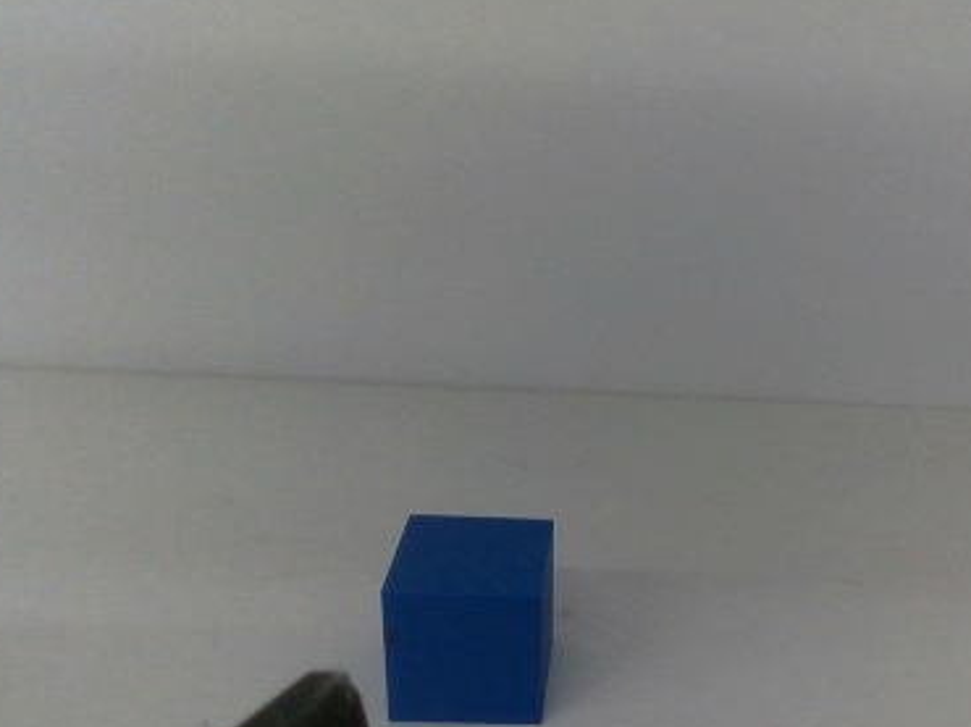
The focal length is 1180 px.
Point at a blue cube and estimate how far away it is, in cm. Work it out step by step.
Position in the image: (468, 589)
Edge pixels: (464, 719), (469, 517)
Span in the image = √((469 - 464)² + (719 - 517)²) = 202 px
Actual span ≈ 6.8 cm
Distance from the camera = focal length × actual span / span in the image = 1180 × 6.8 / 202 = 39.7 cm
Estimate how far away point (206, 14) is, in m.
0.582
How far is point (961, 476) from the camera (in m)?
0.590
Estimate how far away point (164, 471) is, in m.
0.554
